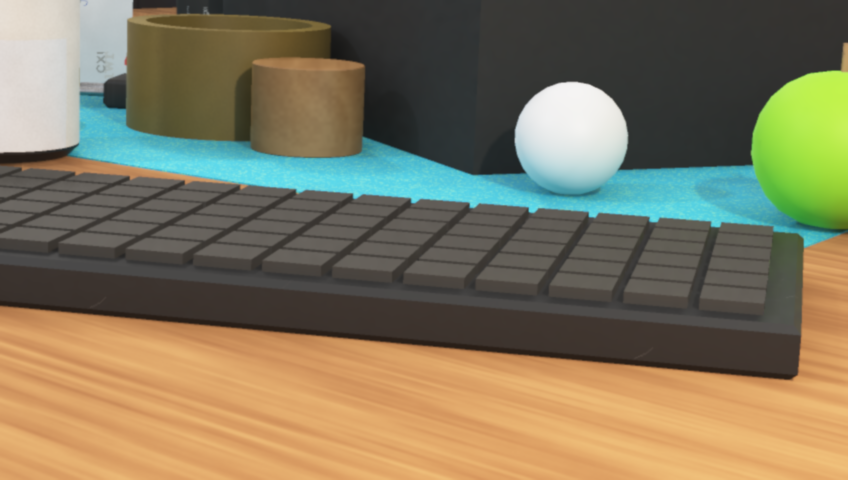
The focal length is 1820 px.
| point-to-point distance the ball at 571,138–the cylinder at 307,107 (cm) | 13.3 |
| point-to-point distance the keyboard at 406,271–the spot at pixel 619,456 (cm) | 10.8 |
| point-to-point distance the spot at pixel 751,218–the spot at pixel 549,388 (cm) | 25.4 |
| point-to-point distance the spot at pixel 553,107–the spot at pixel 48,219 (cm) | 22.6 |
| point-to-point distance the spot at pixel 355,186–the spot at pixel 274,460 (cm) | 33.4 |
| farther from viewpoint the keyboard at 406,271 vs the spot at pixel 355,186 | spot at pixel 355,186 |
| distance from camera to the cylinder at 307,107 (cm) | 75.8 |
| nearest to cam (the spot at pixel 751,218|the spot at pixel 274,460) | spot at pixel 274,460 |
